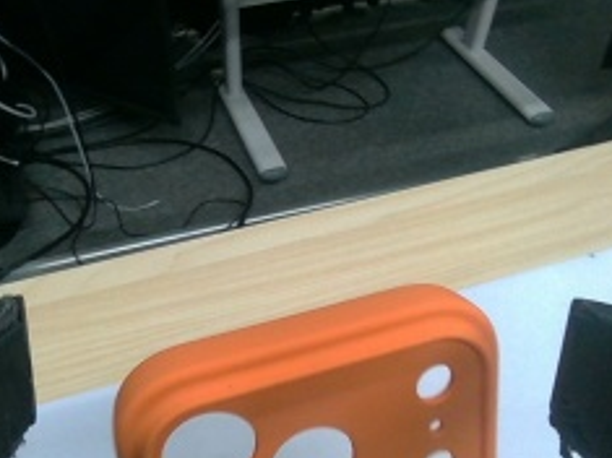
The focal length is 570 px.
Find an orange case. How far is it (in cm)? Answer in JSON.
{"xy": [313, 376], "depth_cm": 9.8}
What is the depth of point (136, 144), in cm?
149.0
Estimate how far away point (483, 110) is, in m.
1.516
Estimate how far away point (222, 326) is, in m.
0.302
